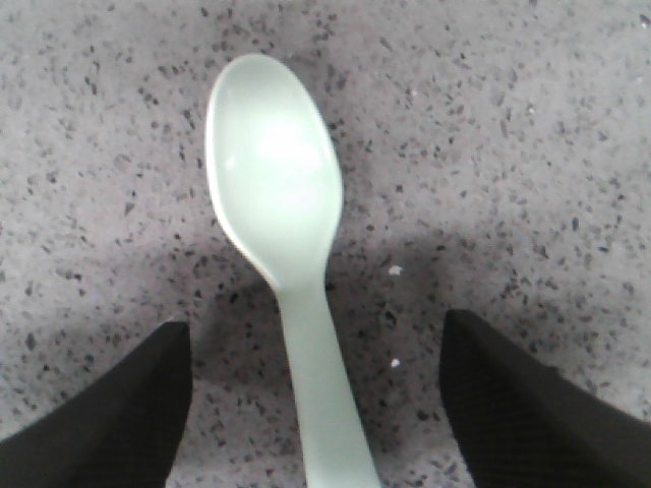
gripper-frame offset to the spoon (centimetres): 1.0 left / 3.6 up / 2.3 forward
